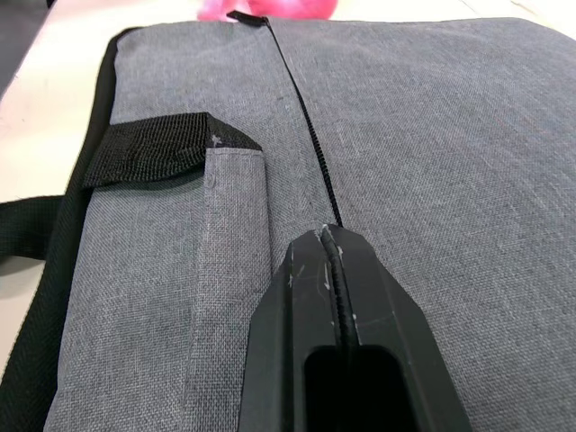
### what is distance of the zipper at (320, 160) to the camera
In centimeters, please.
11.9cm.

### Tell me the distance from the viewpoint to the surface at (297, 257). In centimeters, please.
7.5cm.

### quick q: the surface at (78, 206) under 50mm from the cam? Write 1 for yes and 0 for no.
0

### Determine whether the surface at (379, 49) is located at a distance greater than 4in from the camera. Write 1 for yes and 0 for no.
1

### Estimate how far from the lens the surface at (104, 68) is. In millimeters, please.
178mm.

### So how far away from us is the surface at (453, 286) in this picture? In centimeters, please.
9.0cm.

